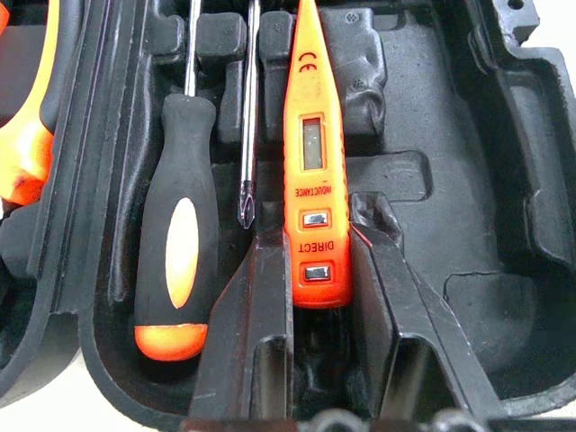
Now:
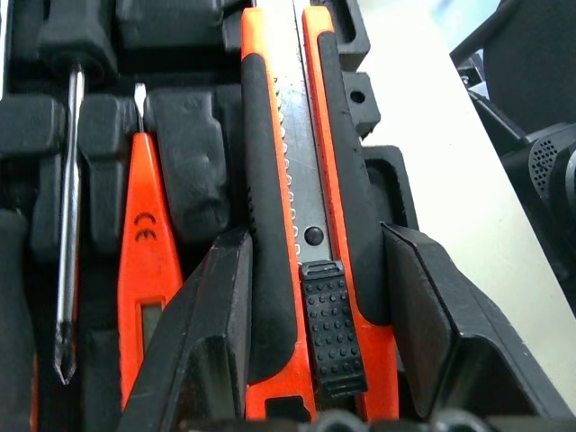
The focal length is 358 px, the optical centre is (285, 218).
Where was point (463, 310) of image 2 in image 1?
on the gripper
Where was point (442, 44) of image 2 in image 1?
out of view
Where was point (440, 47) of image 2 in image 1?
out of view
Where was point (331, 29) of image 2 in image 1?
out of view
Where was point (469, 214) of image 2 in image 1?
out of view
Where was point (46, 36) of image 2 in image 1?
out of view
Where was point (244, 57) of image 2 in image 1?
out of view
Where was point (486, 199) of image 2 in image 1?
out of view
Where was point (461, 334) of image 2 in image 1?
on the gripper
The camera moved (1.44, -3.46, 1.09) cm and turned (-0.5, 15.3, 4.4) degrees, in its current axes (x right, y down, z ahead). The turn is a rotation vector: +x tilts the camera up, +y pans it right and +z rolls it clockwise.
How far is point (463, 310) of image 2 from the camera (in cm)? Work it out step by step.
Same point in image 1: it moves with the camera, so can't triangulate
Estimated depth ≈ 6.4 cm
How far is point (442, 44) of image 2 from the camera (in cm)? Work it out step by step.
Same point in image 1: out of view, so can't triangulate
Estimated depth ≈ 14.7 cm
